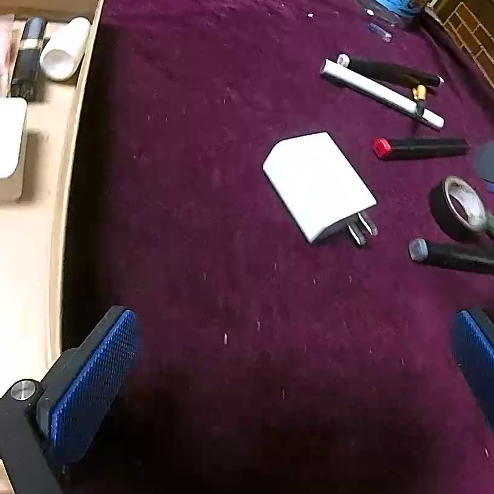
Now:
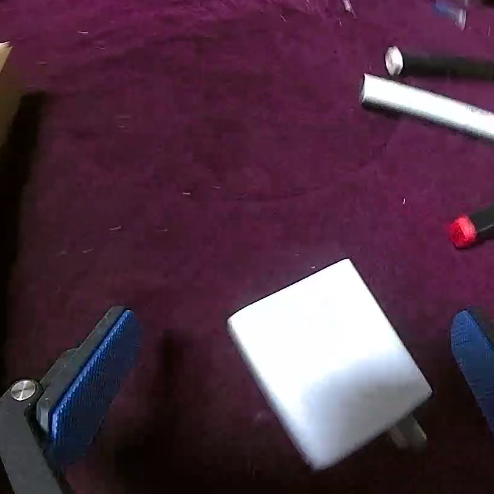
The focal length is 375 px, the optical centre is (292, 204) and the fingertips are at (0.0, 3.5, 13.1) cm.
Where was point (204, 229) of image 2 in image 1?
[235, 118]
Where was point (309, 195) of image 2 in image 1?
[293, 114]
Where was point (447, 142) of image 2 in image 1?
[373, 105]
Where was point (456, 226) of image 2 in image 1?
[378, 143]
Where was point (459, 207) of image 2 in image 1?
[380, 137]
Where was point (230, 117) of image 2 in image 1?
[244, 66]
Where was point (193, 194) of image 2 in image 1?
[226, 101]
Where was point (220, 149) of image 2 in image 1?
[240, 82]
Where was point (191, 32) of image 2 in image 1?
[211, 11]
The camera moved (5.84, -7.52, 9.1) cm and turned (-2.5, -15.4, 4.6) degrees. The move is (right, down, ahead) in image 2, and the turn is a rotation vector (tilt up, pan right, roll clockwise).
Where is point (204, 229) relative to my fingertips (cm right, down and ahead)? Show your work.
In image 1: (235, 118)
Lens distortion: small
Without the rotation = (235, 118) rotated by (2.5, 15.4, -4.6) degrees = (329, 102)
Disparity in y = 102 - 229 = -127 px
Pixels from centre = 102 - 204 = -102 px
Depth = (focal length * move down - pixels from centre * move ahead) / disparity = (375 * (-7.52) - (-102) * 9.1) / (-127) = (-2820 - (-928.2)) / (-127) = -1891.8 / (-127) = 14.9 cm
Right of the camera = (x - centre x) * depth / focal length = (204 - 292) * 14.9 / 375 = -3.5 cm
Down from the camera = (y - centre y) * depth / focal length = (229 - 204) * 14.9 / 375 = 1.0 cm
From the fingertips = (right, down, depth) - fingertips = (-3.5, 1.0, 14.9) - (0.0, 3.5, 13.1) = (-3.5, -2.5, 1.8) cm
Would closing now pinch that exact spot? no
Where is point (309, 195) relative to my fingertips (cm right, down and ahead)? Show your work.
In image 1: (293, 114)
Lens distortion: small
Without the rotation = (293, 114) rotated by (2.5, 15.4, -4.6) degrees = (388, 89)
Disparity in y = 89 - 195 = -106 px
Pixels from centre = 89 - 204 = -115 px
Depth = (focal length * move down - pixels from centre * move ahead) / disparity = (375 * (-7.52) - (-115) * 9.1) / (-106) = (-2820 - (-1046.5)) / (-106) = -1773.5 / (-106) = 16.7 cm
Right of the camera = (x - centre x) * depth / focal length = (309 - 292) * 16.7 / 375 = 0.8 cm
Down from the camera = (y - centre y) * depth / focal length = (195 - 204) * 16.7 / 375 = -0.4 cm
From the fingertips = (right, down, depth) - fingertips = (0.8, -0.4, 16.7) - (0.0, 3.5, 13.1) = (0.8, -3.9, 3.6) cm
Would closing now pinch that exact spot? no
